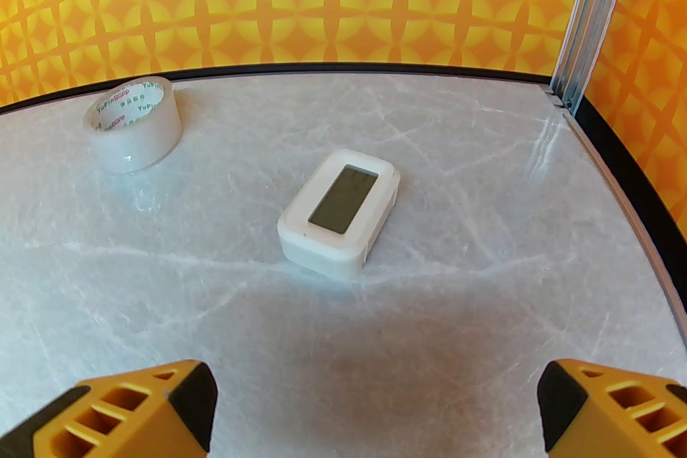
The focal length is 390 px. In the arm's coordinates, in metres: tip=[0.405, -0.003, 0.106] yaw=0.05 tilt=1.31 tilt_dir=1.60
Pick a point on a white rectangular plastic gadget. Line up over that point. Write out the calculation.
White rectangular plastic gadget: pixel (339, 213)
Spot straight below the gripper: (355, 438)
Gap right in the picture ≈ -0.013 m
Gap up in the picture ≈ 0.127 m
Picture right, in the arm's axes = (cos(yaw), sin(yaw)) = (cos(0.05), sin(0.05)) = (0.999, 0.050)
Picture up, in the arm's axes = (-sin(yaw), cos(yaw)) = (-0.050, 0.999)
Move = gap right × picture right + gap up × picture up = -0.013 × (0.999, 0.050) + 0.127 × (-0.050, 0.999) = (-0.019, 0.126) m
New position = tip + move = (0.405, -0.003) + (-0.019, 0.126) = (0.386, 0.123) m
Distance to move = √((-0.019)² + 0.126²) = 0.127 m
Lined up to begin with (within 0.02 m)? 0.127 ≥ 0.02, so no
